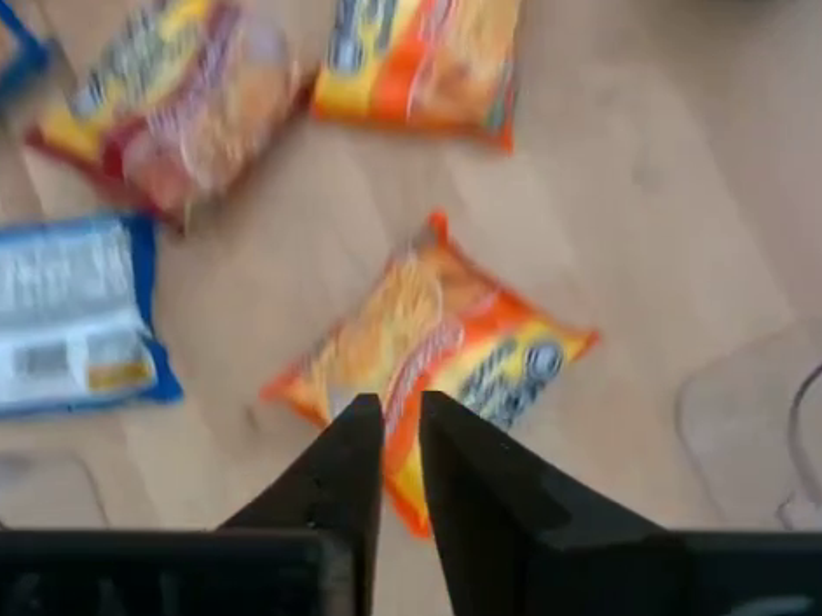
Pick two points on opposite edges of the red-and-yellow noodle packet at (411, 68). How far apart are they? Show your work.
Physical size: about 10.3 cm
Edge pixels: (326, 63), (514, 74)
Size in pixels = sqrt((514 - 326)^2 + (74 - 63)^2) = 188 px
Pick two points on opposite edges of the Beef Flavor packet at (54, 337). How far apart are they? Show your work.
Physical size: about 10.4 cm
Edge pixels: (47, 224), (60, 411)
Size in pixels = sqrt((60 - 47)^2 + (411 - 224)^2) = 187 px
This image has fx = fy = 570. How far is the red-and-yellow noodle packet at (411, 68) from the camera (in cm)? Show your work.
Depth = focal length * physical size / size in pixels = 570 * 10.3 / 188 = 31.2 cm
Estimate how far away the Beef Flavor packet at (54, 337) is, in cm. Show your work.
Depth = focal length * physical size / size in pixels = 570 * 10.4 / 187 = 31.7 cm
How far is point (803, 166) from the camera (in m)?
0.316
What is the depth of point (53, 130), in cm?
30.2
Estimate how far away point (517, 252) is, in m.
0.322
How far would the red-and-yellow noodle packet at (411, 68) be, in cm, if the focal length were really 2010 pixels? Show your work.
Depth = focal length * physical size / size in pixels = 2010 * 10.3 / 188 = 110.1 cm
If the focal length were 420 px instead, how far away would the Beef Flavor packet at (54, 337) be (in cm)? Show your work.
Depth = focal length * physical size / size in pixels = 420 * 10.4 / 187 = 23.4 cm
